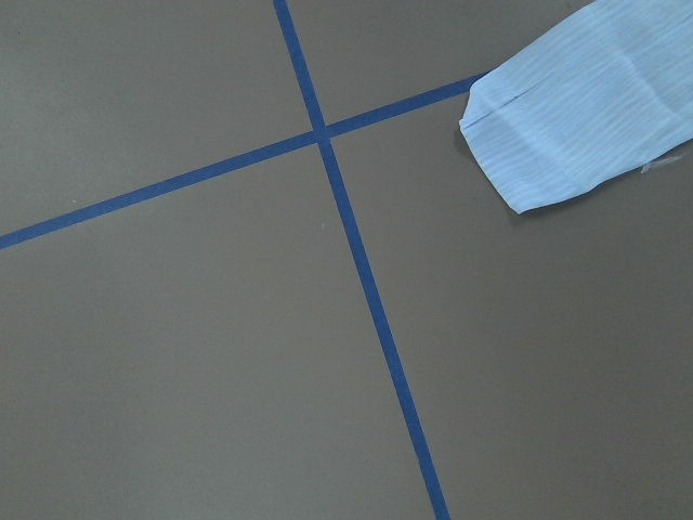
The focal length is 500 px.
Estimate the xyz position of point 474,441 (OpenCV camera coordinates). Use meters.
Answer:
(0.094, 0.131, 0.371)

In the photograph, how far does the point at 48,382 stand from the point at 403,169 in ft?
1.06

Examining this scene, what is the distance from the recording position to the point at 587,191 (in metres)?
0.37

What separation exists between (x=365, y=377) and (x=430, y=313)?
0.07m

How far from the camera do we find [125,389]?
1.284 ft

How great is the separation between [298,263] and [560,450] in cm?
23.6

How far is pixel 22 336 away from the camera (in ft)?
1.31

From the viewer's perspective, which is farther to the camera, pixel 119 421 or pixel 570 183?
pixel 119 421

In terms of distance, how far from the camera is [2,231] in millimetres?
402

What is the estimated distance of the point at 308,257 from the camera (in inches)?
15.10

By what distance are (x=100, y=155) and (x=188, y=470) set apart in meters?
0.26

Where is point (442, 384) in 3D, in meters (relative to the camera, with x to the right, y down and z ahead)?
(0.071, 0.090, 0.374)

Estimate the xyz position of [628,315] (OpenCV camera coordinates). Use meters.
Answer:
(0.204, 0.038, 0.365)

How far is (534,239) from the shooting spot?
0.37 meters

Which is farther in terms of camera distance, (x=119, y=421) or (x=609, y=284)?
(x=119, y=421)

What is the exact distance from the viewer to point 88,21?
401mm

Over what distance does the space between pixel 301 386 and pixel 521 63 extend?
29.2 cm

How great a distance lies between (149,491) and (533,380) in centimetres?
30.2

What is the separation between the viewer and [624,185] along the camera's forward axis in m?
0.37

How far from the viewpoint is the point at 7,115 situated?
40.4cm

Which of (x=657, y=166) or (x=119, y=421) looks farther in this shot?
(x=119, y=421)
